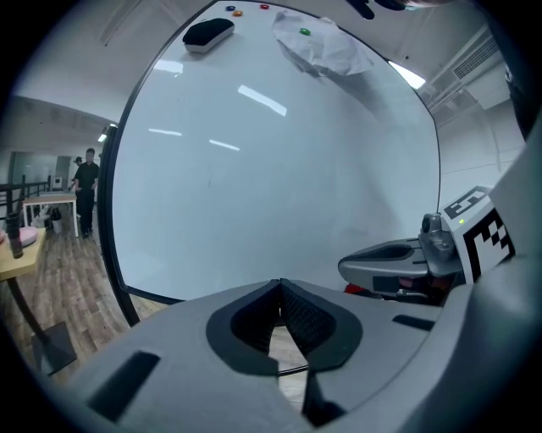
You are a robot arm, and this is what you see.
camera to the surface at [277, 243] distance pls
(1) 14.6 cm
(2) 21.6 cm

2

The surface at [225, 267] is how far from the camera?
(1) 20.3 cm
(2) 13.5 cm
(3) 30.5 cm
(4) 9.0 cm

1

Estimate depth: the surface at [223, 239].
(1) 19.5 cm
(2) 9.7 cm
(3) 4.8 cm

1

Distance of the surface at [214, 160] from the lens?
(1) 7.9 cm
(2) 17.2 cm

2

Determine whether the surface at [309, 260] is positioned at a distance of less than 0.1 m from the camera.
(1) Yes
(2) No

2

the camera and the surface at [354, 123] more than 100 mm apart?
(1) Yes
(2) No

1

